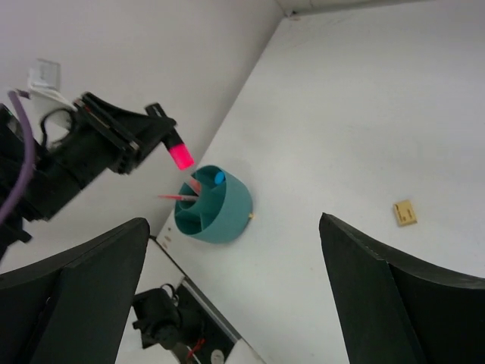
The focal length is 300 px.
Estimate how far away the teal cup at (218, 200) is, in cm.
56.7
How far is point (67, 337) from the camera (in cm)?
8.2
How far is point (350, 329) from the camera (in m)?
0.107
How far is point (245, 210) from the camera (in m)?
0.585
